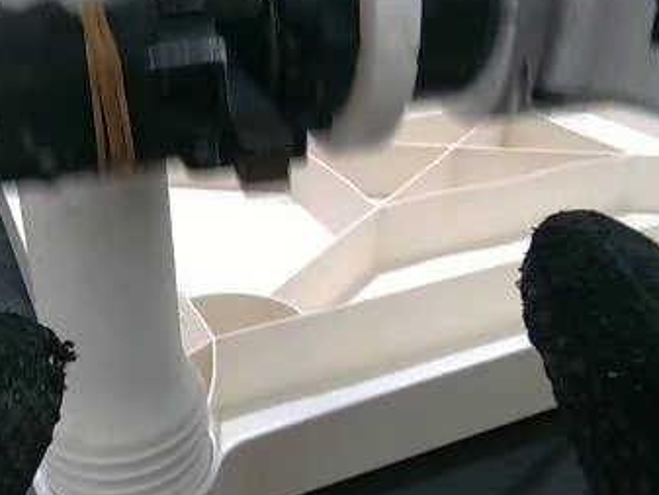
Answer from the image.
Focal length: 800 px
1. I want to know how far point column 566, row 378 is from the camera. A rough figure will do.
Depth: 4 inches.
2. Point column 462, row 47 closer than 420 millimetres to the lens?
yes
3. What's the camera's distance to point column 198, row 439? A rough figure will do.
Around 10 inches.
